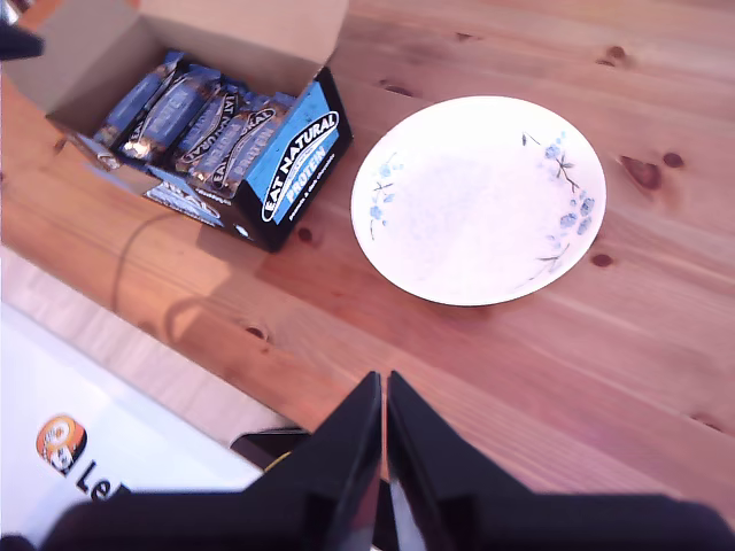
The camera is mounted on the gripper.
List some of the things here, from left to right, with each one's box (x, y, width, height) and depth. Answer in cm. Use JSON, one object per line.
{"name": "open cardboard box", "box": [3, 0, 348, 250], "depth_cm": 49.4}
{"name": "blue snack bar", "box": [93, 52, 94, 96], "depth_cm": 51.2}
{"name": "blue snack bar", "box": [121, 65, 99, 98], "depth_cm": 51.3}
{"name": "blue snack bar", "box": [172, 77, 84, 96], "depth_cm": 52.9}
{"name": "blue snack bar", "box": [191, 93, 104, 104], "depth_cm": 46.0}
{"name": "white floral plate", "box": [351, 96, 255, 209], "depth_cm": 43.4}

